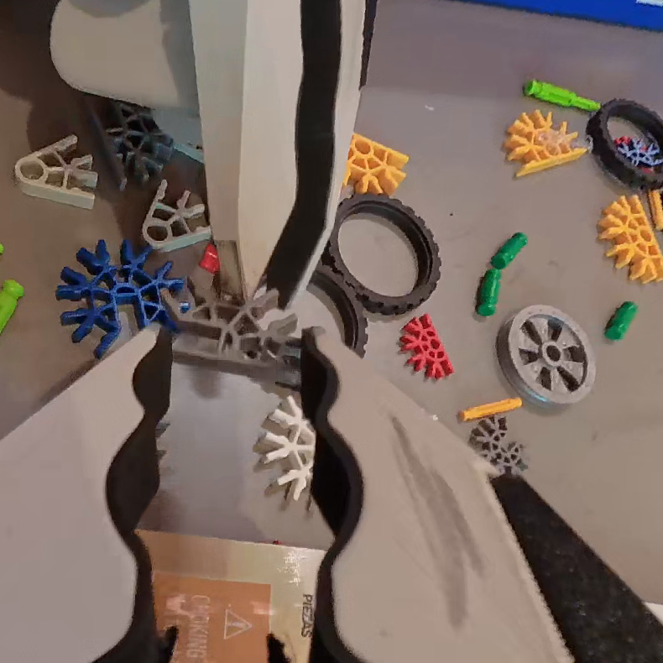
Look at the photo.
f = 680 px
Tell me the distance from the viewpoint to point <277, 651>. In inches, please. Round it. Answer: 6
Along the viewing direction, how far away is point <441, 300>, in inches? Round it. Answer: 10
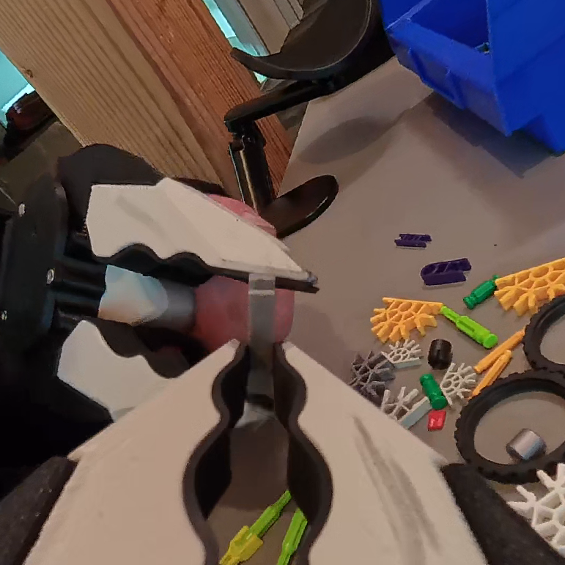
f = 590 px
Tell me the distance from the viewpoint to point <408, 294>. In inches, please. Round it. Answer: 12
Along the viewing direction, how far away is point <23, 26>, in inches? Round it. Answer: 29
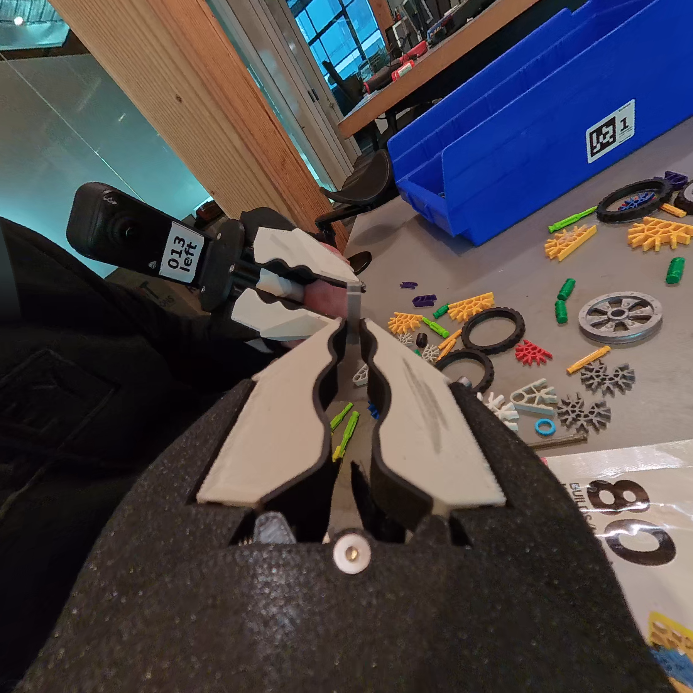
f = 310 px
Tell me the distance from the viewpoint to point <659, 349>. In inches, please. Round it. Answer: 6
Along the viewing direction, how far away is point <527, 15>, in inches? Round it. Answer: 21
